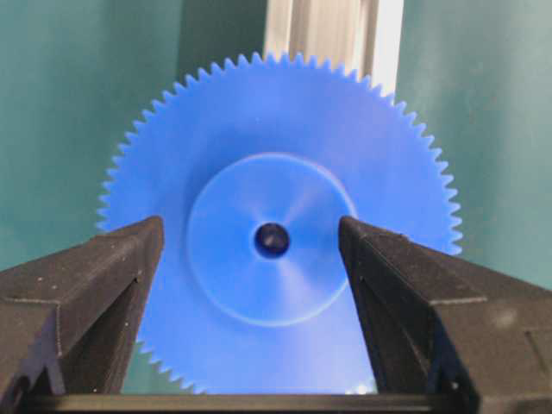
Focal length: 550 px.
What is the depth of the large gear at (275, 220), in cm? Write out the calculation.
Real size ≈ 13.2 cm
Edges: (179, 376), (362, 80)
Size in the image = sqrt((362 - 179)^2 + (376 - 80)^2) = 348 px
Depth = focal length * real size / size in the image = 550 * 13.2 / 348 = 20.9 cm
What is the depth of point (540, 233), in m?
0.261
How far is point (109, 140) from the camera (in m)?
0.267
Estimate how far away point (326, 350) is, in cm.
20.7
